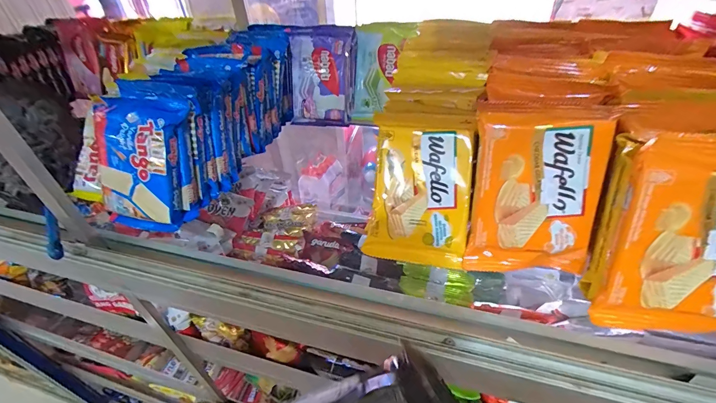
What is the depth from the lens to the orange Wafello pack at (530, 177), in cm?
27.1
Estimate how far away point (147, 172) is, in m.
0.349
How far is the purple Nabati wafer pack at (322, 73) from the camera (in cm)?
52.3
